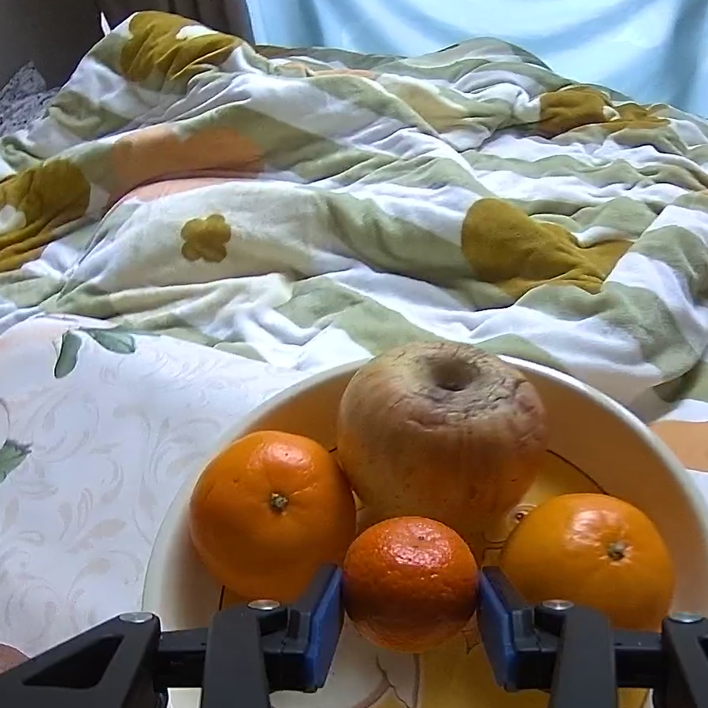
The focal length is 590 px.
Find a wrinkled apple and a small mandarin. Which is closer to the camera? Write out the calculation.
Wrinkled apple: pixel (442, 436), depth ≈ 17.3 cm
Small mandarin: pixel (410, 581), depth ≈ 12.8 cm
Depths: 12.8 < 17.3
Closer to the camera: small mandarin
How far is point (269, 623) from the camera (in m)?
0.10
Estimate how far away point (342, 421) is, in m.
0.20
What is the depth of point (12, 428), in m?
0.27
